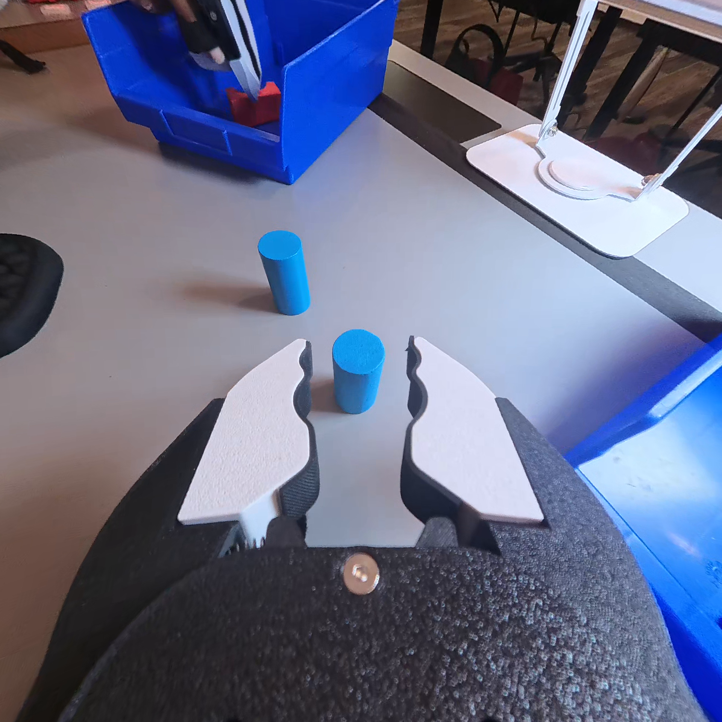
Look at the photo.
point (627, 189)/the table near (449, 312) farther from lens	point (627, 189)
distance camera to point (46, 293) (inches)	9
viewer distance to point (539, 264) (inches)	12
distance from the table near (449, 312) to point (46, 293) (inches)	13
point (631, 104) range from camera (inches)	69
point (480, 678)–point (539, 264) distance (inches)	13
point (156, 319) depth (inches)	10
